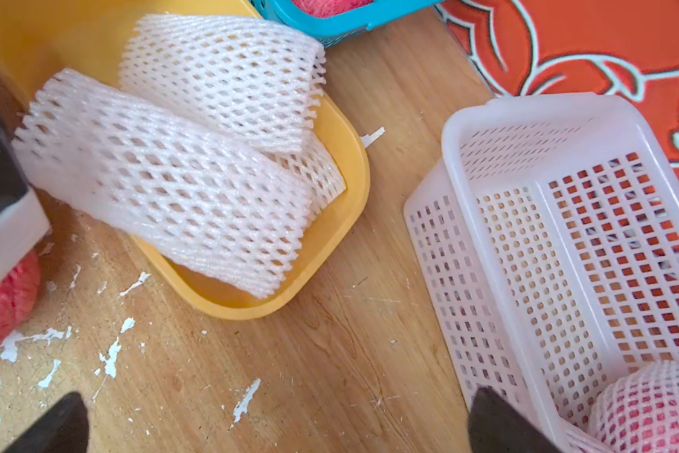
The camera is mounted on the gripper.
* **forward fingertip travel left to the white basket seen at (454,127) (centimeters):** 20.4
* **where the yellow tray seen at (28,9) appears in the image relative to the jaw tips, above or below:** above
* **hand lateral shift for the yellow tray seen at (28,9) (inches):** left 6.5
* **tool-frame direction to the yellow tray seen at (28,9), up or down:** up
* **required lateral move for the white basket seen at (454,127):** right
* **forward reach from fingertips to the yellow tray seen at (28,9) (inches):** 8.4
